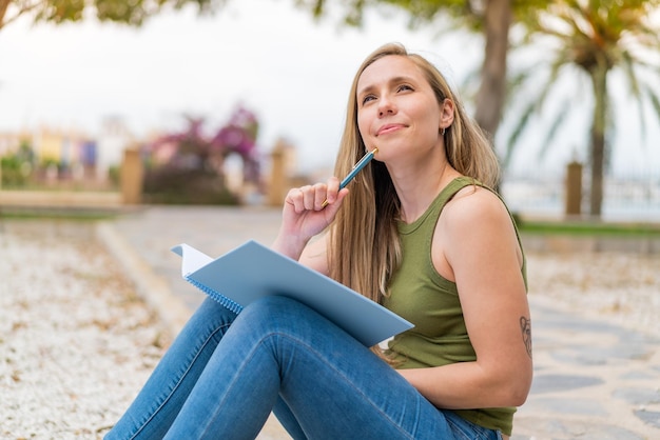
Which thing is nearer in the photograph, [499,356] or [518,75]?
[499,356]

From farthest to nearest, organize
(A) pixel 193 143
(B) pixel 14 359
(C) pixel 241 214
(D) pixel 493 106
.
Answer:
(A) pixel 193 143
(C) pixel 241 214
(D) pixel 493 106
(B) pixel 14 359

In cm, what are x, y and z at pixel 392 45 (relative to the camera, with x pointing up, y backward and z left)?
(44, -192, -16)

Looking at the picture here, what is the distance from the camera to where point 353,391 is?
5.05ft

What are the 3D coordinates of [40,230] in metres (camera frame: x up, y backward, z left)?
(-0.16, -11.83, 4.50)

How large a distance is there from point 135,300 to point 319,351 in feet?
14.7

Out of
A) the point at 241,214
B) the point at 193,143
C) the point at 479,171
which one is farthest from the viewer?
the point at 193,143

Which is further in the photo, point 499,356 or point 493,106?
point 493,106

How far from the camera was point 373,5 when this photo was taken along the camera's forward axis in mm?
14062

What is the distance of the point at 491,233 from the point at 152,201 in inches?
750

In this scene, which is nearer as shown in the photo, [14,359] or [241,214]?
[14,359]

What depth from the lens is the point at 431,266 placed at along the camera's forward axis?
1.73 m

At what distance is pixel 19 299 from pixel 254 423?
4.59 meters

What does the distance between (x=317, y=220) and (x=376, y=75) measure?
15.8 inches

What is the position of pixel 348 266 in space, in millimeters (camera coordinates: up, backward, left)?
(-125, -2023, -49)

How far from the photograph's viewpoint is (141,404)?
1.83 metres

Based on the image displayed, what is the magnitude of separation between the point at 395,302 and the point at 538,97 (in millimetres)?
16834

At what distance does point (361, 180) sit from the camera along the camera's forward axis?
6.66ft

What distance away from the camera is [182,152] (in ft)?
67.6

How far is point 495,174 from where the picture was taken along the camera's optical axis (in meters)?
1.89

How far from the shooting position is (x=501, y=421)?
69.4 inches

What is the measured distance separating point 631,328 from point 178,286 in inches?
121

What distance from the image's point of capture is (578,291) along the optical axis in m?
6.74
